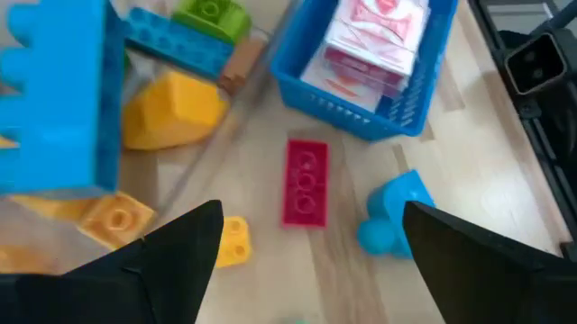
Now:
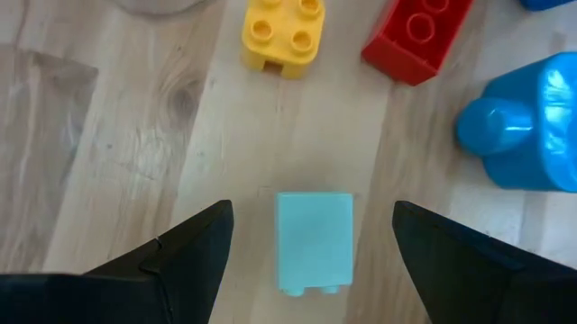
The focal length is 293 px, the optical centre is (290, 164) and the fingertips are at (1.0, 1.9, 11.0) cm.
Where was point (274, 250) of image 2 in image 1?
out of view
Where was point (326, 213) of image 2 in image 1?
out of view
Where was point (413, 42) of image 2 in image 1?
[305, 214]
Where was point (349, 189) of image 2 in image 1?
[307, 313]
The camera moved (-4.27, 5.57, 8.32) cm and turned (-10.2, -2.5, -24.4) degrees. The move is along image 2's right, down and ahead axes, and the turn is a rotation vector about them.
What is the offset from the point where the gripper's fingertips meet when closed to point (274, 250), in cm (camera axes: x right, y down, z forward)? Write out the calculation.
Match in image 1: out of view, so can't triangulate
Depth by eye: about 13.5 cm
Right of the camera = (x - centre x) * depth / focal length = (274 - 290) * 13.5 / 293 = -0.7 cm
Down from the camera = (y - centre y) * depth / focal length = (250 - 164) * 13.5 / 293 = 4.0 cm
Offset = (right, down, depth) - fingertips = (-0.7, 4.0, 13.5) - (1.0, 1.9, 11.0) = (-1.7, 2.1, 2.5) cm
Would the fingertips close on that exact spot? no
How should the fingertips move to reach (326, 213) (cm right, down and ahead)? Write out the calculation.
Match in image 1: out of view, so can't triangulate
Depth by eye: about 12.3 cm
Right of the camera = (x - centre x) * depth / focal length = (326 - 290) * 12.3 / 293 = 1.5 cm
Down from the camera = (y - centre y) * depth / focal length = (213 - 164) * 12.3 / 293 = 2.1 cm
Offset = (right, down, depth) - fingertips = (1.5, 2.1, 12.3) - (1.0, 1.9, 11.0) = (0.5, 0.2, 1.3) cm
Would the fingertips close on that exact spot? maybe
